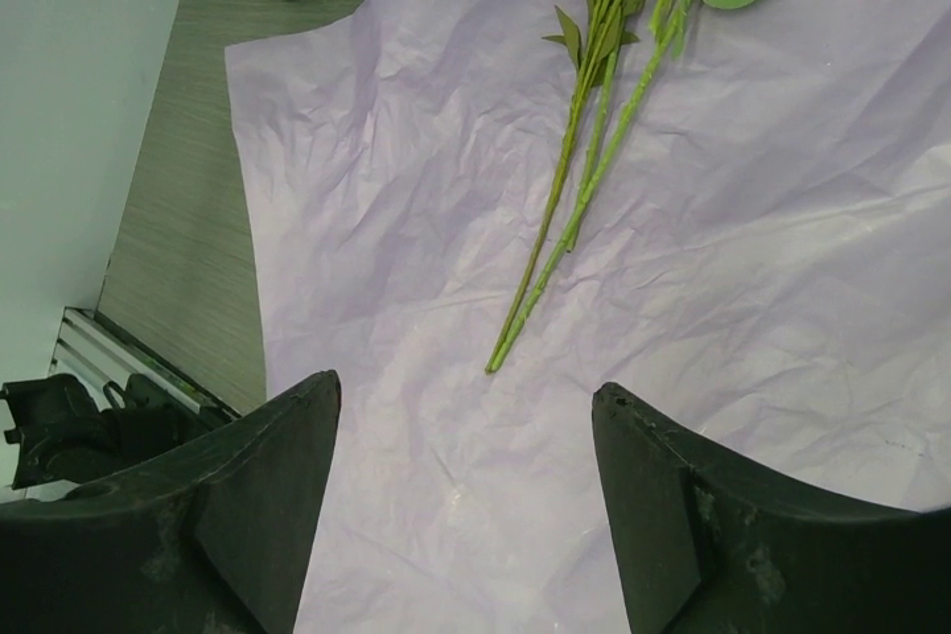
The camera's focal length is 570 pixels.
To line up with the leaf at <571, 29>, the gripper must shift right.
Along the gripper's pointing direction, the leaf at <571, 29> lies ahead of the fingertips by 12 in.
